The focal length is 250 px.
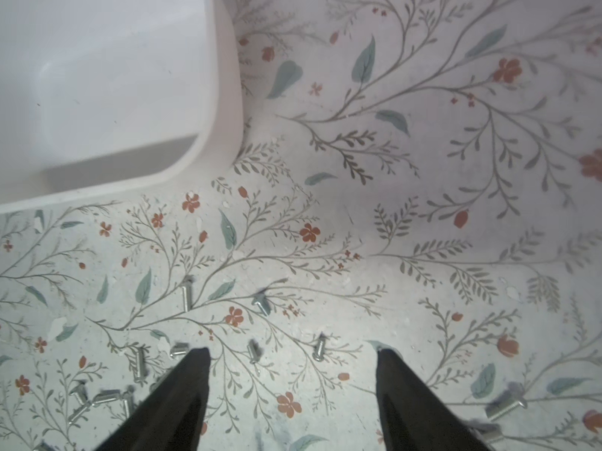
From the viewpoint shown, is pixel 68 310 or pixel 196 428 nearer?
pixel 196 428

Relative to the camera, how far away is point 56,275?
0.242 m

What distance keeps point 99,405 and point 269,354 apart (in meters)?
0.176

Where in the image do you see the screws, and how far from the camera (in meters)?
(185, 297), 0.206 meters

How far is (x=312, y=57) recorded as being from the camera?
193 millimetres

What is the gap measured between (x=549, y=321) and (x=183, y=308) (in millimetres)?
260

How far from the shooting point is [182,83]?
0.212m

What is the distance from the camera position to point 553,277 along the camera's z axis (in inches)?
6.44

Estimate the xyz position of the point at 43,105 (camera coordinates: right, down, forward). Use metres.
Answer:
(-0.261, -0.113, 0.241)

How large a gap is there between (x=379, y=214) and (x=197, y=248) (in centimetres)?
14.8

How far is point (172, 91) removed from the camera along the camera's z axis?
8.41 inches

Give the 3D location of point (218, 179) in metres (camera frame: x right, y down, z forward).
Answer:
(-0.070, -0.036, 0.208)

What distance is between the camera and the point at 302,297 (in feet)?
0.635

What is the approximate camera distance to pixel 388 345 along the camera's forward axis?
0.182 m

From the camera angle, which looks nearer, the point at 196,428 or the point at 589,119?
the point at 196,428

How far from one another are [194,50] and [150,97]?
0.181 feet

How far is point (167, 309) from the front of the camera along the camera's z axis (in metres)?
0.216

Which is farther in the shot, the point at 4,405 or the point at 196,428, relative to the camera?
the point at 4,405
